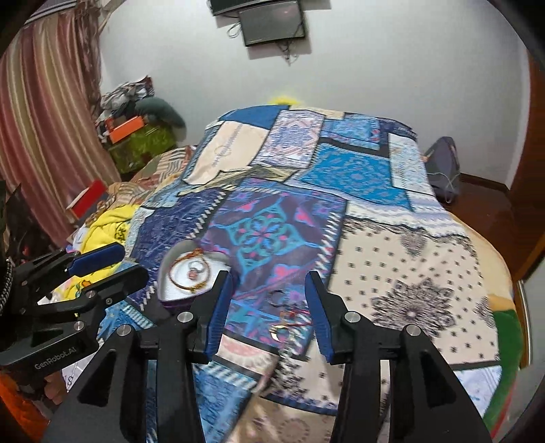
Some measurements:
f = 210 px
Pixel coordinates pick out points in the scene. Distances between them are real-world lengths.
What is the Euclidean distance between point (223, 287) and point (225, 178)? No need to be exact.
Just about 45 cm.
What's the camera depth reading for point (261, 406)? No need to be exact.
It's 14 cm away.
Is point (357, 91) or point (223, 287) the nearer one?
Closer: point (223, 287)
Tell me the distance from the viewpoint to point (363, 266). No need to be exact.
Estimated at 24 cm.
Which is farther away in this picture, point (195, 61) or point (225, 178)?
Point (195, 61) is more distant.
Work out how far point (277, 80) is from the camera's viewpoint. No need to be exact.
Looks like 114 cm.
